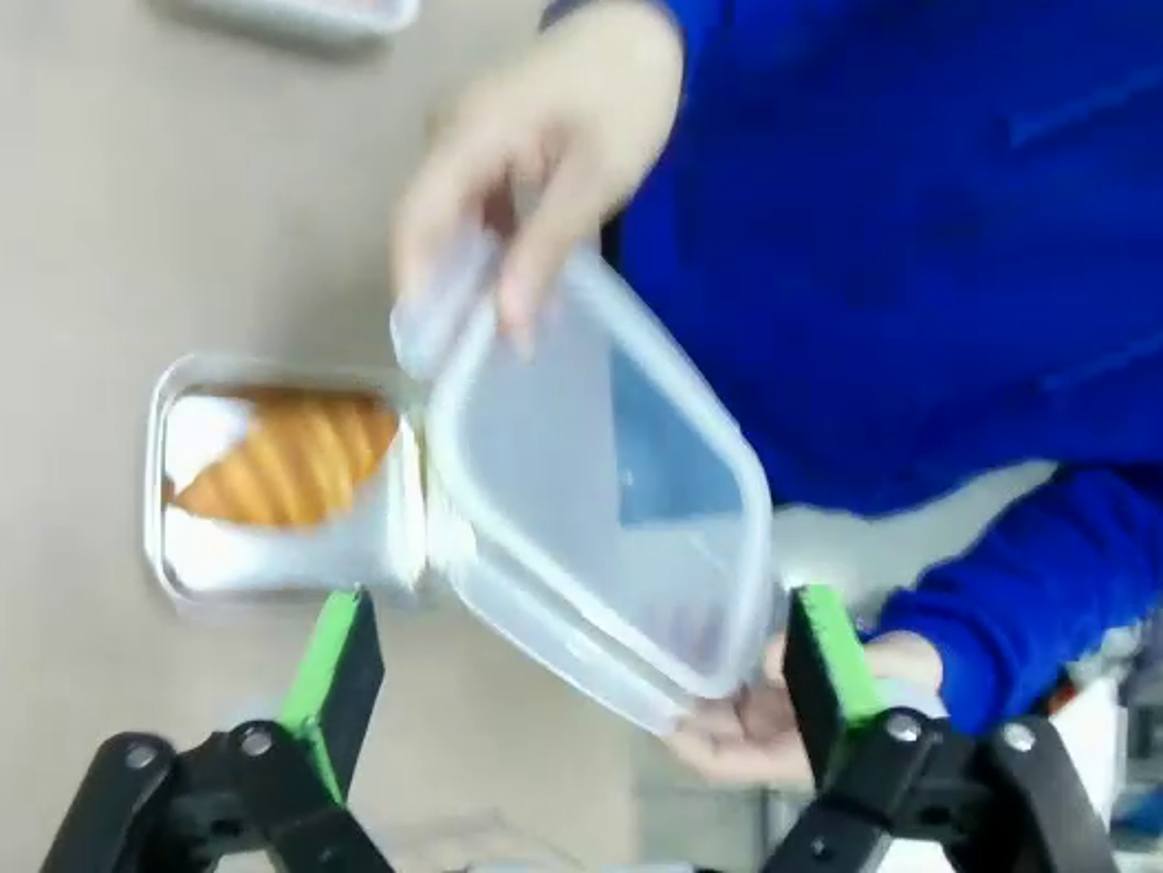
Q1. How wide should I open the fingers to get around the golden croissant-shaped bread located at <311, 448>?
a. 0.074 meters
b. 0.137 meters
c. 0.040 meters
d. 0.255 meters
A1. a

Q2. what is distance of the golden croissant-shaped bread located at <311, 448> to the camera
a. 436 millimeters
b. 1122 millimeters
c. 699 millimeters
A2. a

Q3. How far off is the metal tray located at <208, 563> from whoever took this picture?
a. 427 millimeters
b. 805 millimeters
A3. a

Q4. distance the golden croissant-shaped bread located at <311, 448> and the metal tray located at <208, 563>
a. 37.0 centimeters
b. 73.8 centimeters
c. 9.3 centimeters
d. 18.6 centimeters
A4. c

